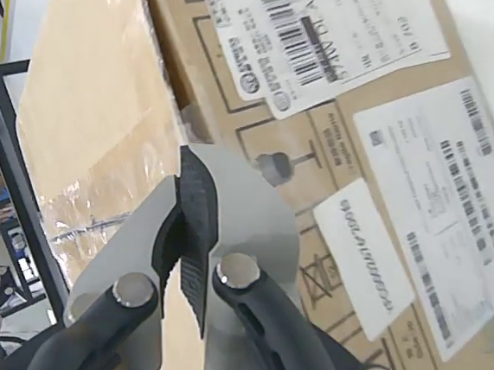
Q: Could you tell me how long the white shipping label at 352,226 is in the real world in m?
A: Around 0.051 metres, longest side.
